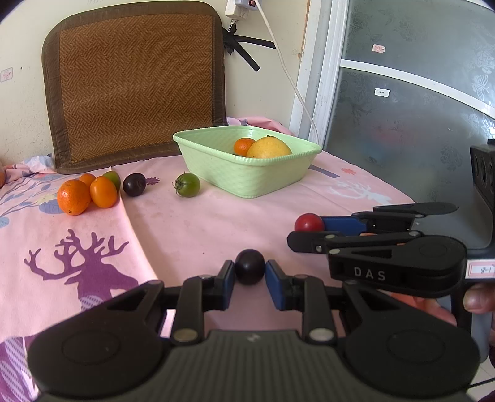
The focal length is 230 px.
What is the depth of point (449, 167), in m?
0.360
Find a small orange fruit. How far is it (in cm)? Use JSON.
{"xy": [73, 196], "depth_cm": 18.2}
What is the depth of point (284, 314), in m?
0.146
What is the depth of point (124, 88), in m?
0.352
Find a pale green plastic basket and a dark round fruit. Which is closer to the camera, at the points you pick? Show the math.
Pale green plastic basket: pixel (207, 150), depth ≈ 25.1 cm
Dark round fruit: pixel (250, 261), depth ≈ 15.2 cm
Comparison: 15.2 < 25.1
Answer: dark round fruit
